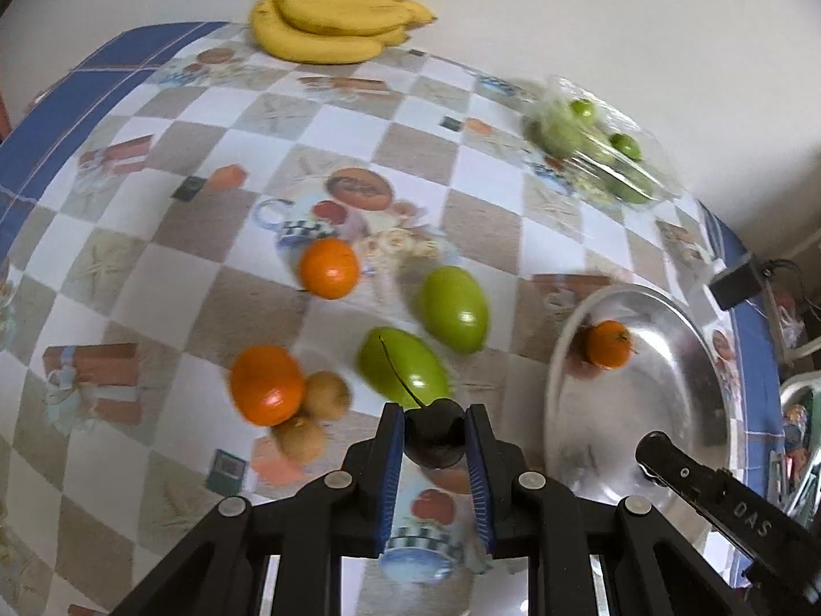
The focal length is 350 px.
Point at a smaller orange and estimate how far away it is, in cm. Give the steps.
Pixel: (330, 267)
Endpoints: (303, 255), (357, 282)
Apparent span = sqrt((357 - 303)**2 + (282 - 255)**2) = 60 px
True span ~ 3.5 cm
Depth = focal length * true span / apparent span = 350 * 3.5 / 60 = 20.4 cm
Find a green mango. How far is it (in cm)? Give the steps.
Pixel: (412, 358)
Endpoints: (385, 396), (424, 344)
Apparent span = sqrt((424 - 385)**2 + (396 - 344)**2) = 65 px
True span ~ 3.4 cm
Depth = focal length * true span / apparent span = 350 * 3.4 / 65 = 18.3 cm
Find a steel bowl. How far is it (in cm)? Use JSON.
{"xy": [600, 412], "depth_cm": 23.8}
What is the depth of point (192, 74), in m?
0.25
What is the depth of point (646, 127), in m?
0.39
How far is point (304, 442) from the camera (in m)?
0.16
